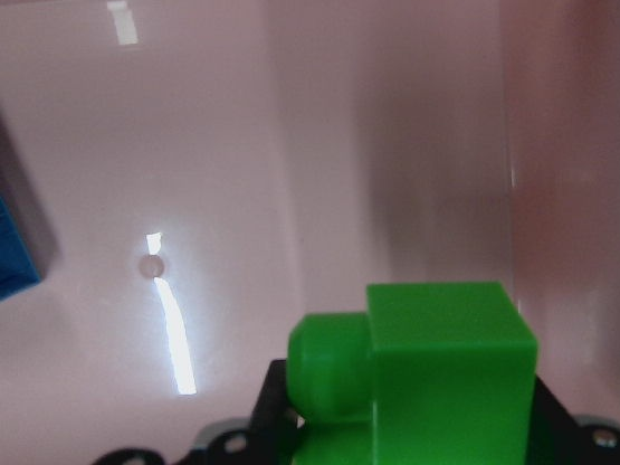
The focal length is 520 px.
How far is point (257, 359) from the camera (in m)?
0.232
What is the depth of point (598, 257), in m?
0.215
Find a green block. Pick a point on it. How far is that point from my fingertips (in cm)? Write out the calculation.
Where the fingertips would meet: at (397, 383), depth ≈ 16.0 cm
Green block: at (428, 372), depth ≈ 11.9 cm
Ahead = object depth − fingertip depth = 11.9 − 16.0 = -4.1 cm
Right of the fingertips ≈ 0.4 cm
Down from the fingertips ≈ -1.7 cm
Total distance = √(ahead² + right² + down²) = √((-4.1)² + 0.4² + (-1.7)²) = 4.5 cm
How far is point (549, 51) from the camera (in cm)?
19.6
